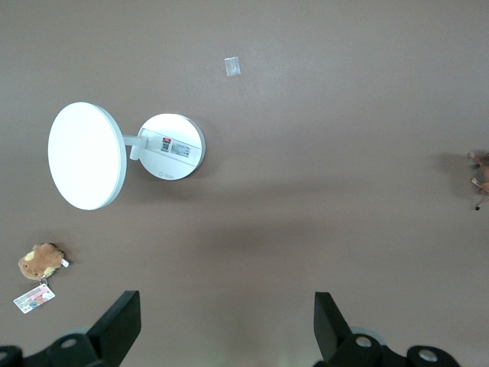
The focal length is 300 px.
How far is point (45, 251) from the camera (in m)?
0.593
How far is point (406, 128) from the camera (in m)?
0.534
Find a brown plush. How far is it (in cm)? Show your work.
Position in the image: (38, 265)
Edges: (31, 251), (52, 273)
Apparent size = √((52 − 31)² + (273 − 251)²) = 30 px
Real size ≈ 5.8 cm
Depth = focal length × real size / apparent size = 300 × 5.8 / 30 = 58.0 cm
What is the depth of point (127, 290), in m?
0.626
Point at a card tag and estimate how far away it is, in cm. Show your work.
Position in the image: (41, 293)
Edges: (18, 307), (50, 289)
Apparent size = √((50 − 18)² + (307 − 289)²) = 37 px
Real size ≈ 7.9 cm
Depth = focal length × real size / apparent size = 300 × 7.9 / 37 = 64.1 cm
